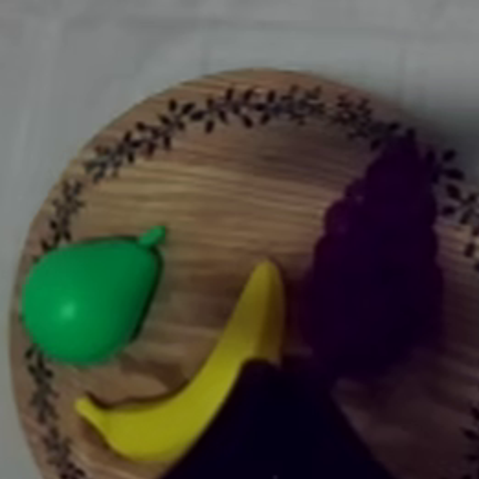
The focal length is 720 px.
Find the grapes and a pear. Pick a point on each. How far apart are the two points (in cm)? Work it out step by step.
Grapes: pixel (373, 259), depth ≈ 32.7 cm
Pear: pixel (90, 296), depth ≈ 35.9 cm
Difference across the image ≈ 14.4 cm
Depth difference = 35.9 - 32.7 = 3.2 cm
Total distance = √(difference across the image² + depth difference²) = √(14.4² + 3.2²) = 14.8 cm
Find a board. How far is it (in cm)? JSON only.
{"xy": [215, 112], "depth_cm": 39.4}
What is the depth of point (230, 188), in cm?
39.5
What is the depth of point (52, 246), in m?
0.417
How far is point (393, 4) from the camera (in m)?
0.384
